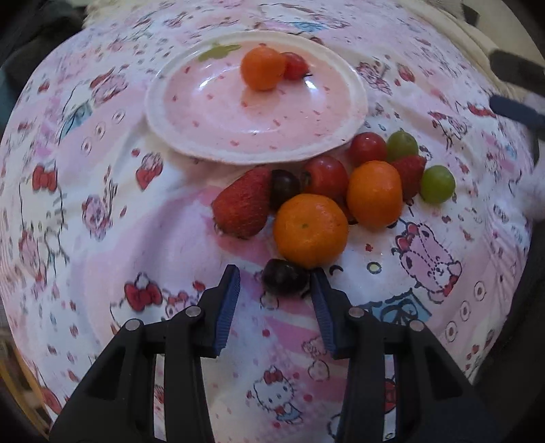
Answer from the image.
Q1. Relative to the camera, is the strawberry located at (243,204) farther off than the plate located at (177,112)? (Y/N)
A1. N

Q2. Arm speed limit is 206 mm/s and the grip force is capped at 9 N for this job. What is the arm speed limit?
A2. The arm speed limit is 206 mm/s.

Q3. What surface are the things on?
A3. They are on a pale cloth printed with Hello Kitty faces, cherries and small hearts.

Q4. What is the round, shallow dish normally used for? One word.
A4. Serving

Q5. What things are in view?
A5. A white plate, several orange, red, green and dark fruits, a patterned cloth and dark gripper fingers are in view.

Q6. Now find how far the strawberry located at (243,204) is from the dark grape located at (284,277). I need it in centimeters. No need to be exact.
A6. Best guess: 4 cm.

